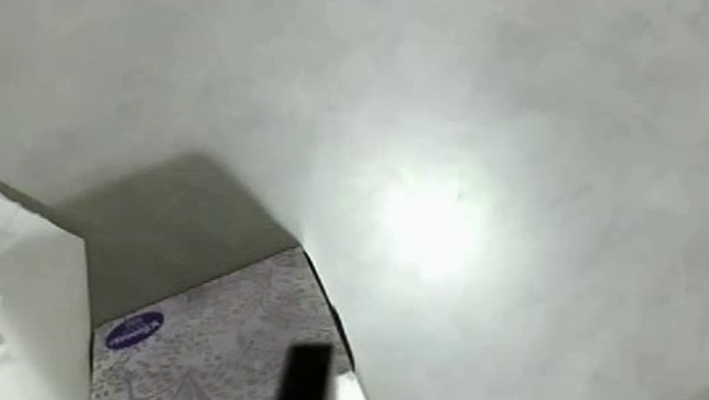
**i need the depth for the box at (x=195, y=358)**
Approx. 43.7 cm.

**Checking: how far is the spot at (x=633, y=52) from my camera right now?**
Approx. 50.7 cm.

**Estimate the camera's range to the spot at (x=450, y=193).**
Approx. 51.5 cm.

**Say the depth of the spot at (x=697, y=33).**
Approx. 51.0 cm.

